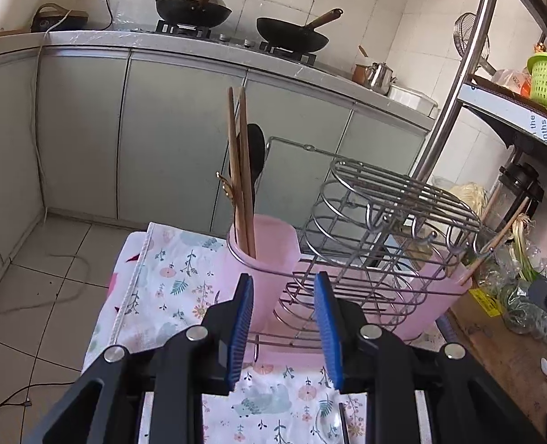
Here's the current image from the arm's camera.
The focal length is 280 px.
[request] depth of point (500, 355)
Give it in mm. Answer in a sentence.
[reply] Point (500, 355) is at a depth of 330mm.
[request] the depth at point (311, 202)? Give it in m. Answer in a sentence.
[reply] Along the camera's viewing axis, point (311, 202) is 1.113m out.
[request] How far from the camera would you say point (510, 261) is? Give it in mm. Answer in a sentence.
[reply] Point (510, 261) is at a depth of 433mm.
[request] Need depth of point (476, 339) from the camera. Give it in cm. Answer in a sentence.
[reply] The range from the camera to point (476, 339) is 36.2cm.
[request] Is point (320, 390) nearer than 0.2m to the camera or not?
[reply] No.
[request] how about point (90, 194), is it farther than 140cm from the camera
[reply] No.
